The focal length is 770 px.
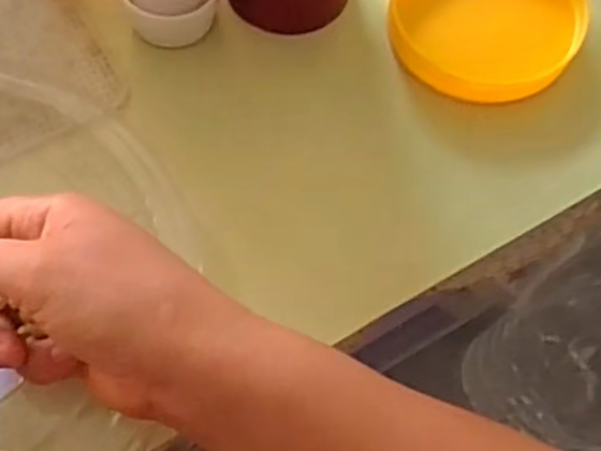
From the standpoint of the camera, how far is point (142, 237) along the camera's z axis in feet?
0.889

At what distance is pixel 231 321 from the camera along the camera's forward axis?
0.257 metres

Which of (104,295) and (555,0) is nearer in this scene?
(104,295)

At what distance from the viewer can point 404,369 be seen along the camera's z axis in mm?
885

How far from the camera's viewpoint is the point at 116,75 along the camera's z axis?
391 millimetres

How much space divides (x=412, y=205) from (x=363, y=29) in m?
0.104

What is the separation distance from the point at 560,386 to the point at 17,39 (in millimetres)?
649

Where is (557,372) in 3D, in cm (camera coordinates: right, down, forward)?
(26.4, 15.3, 82.1)

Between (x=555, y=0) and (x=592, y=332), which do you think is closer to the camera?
(x=555, y=0)

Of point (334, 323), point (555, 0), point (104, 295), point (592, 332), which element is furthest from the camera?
point (592, 332)

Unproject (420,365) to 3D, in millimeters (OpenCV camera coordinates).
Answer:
(133, 159, 878)

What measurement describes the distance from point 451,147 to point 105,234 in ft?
0.650

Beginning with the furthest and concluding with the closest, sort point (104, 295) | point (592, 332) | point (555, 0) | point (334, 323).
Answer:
point (592, 332)
point (555, 0)
point (334, 323)
point (104, 295)

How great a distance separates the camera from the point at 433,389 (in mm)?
868

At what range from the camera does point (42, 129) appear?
0.370 metres

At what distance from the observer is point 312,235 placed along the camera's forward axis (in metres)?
0.365

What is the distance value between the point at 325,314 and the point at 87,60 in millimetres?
181

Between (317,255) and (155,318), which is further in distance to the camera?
(317,255)

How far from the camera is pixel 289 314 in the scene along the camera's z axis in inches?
13.69

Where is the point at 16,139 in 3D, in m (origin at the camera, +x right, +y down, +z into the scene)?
(-0.140, -0.043, 0.367)

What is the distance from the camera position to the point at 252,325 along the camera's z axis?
0.260 meters

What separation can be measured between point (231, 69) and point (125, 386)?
197mm

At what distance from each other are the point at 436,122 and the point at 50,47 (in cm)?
20.3
